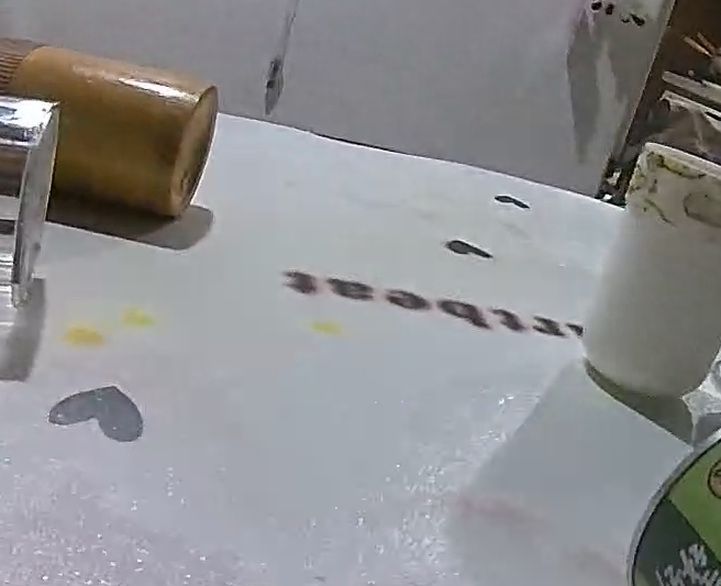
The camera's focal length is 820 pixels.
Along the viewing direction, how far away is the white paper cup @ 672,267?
It's 31.2 cm away.

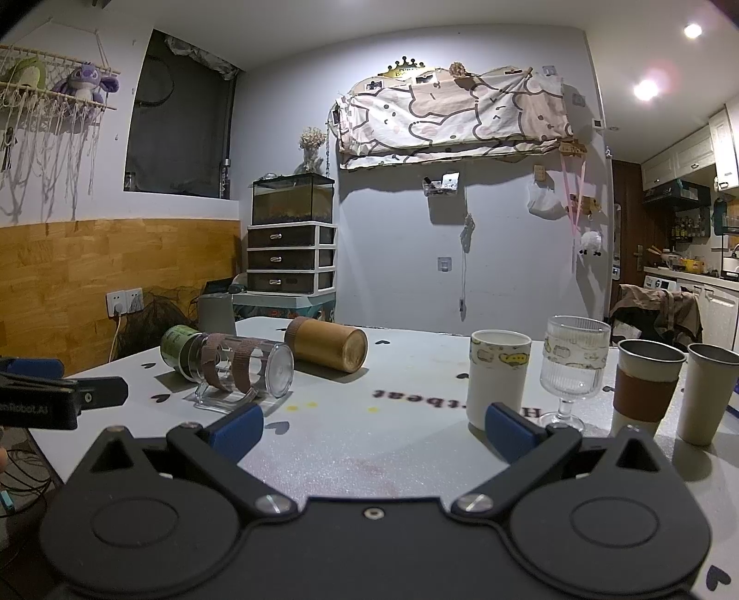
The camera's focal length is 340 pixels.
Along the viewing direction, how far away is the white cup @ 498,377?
It's 31.9 cm away.

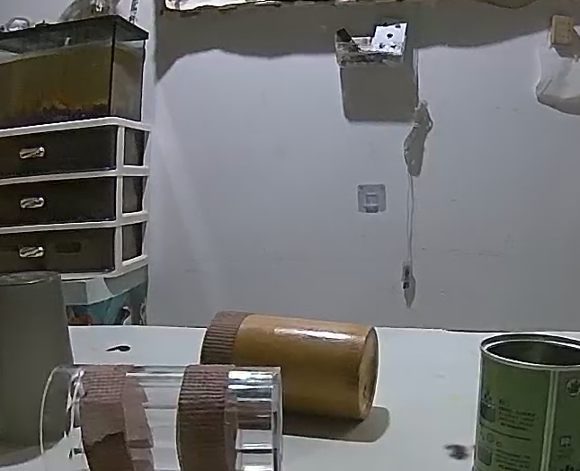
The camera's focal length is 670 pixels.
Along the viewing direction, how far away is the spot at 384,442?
It's 43.9 cm away.

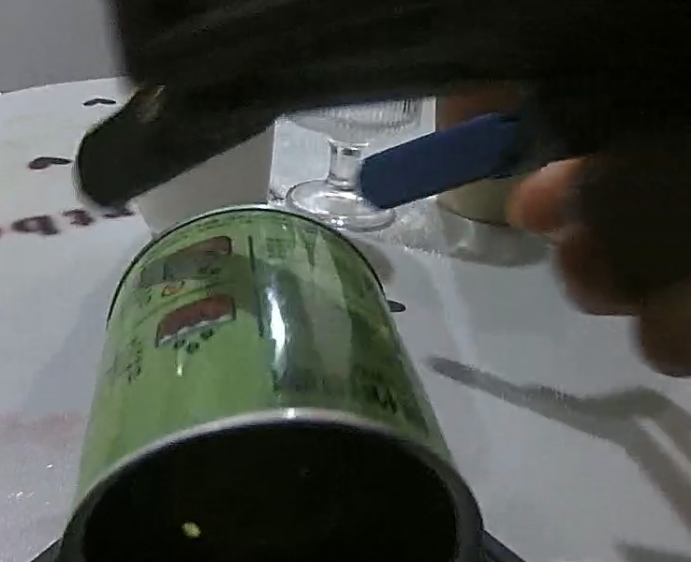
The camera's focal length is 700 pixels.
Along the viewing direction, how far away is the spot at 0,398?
It's 20.2 cm away.

